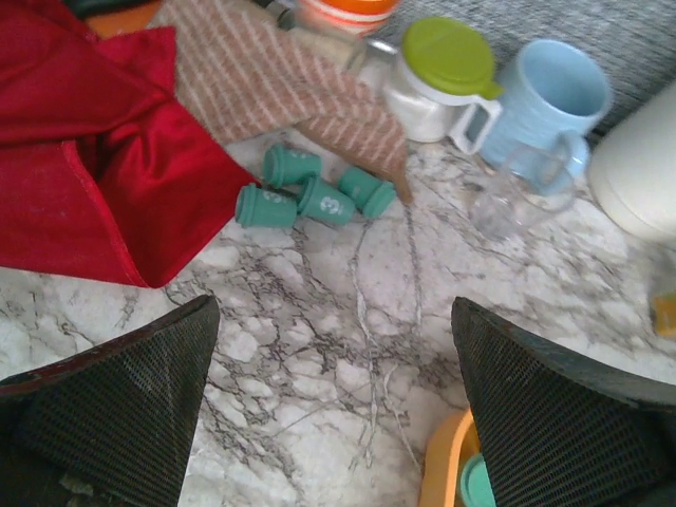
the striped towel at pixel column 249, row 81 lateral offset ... left 6.6 centimeters
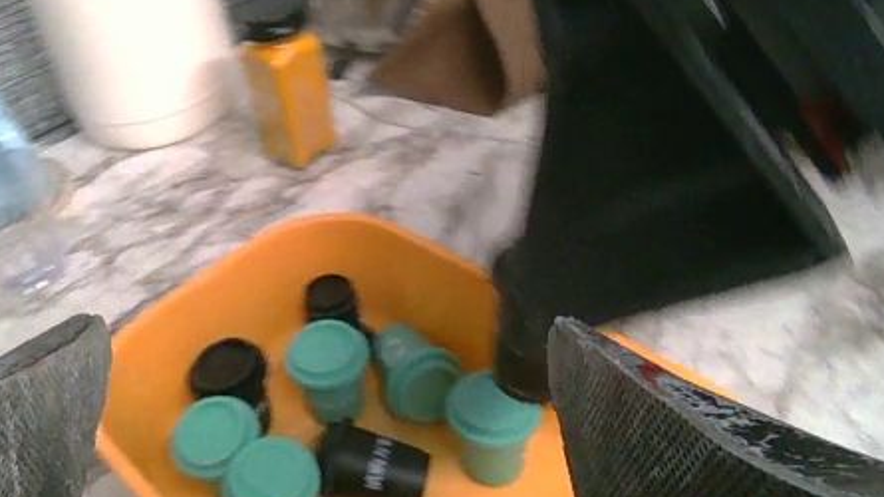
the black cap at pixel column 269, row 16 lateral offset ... left 3.2 centimeters
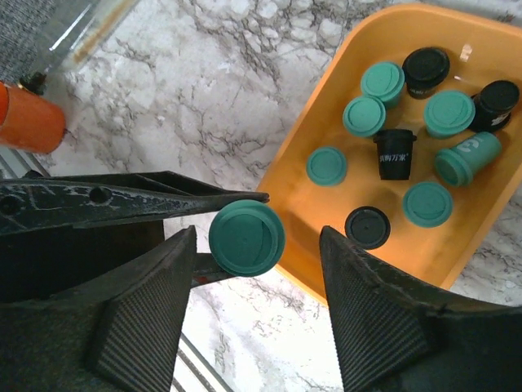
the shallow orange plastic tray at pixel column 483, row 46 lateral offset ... right 17.8 centimeters
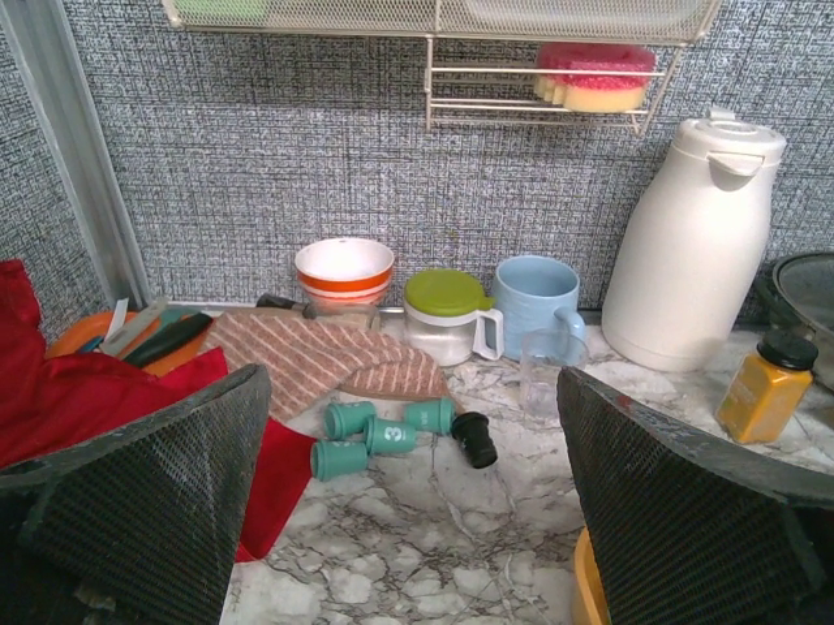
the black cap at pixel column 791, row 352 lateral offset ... right 32.5 centimeters
